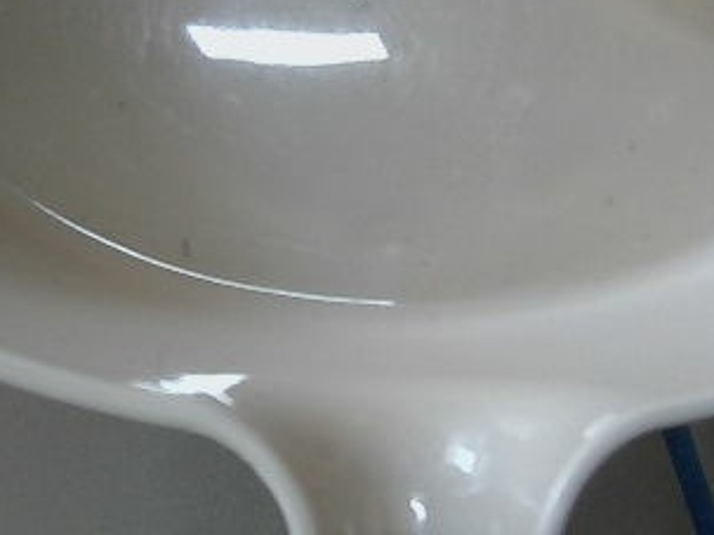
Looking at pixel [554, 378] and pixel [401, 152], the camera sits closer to pixel [554, 378].
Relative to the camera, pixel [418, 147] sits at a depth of 18.4 cm.
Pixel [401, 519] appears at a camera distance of 13.1 cm.
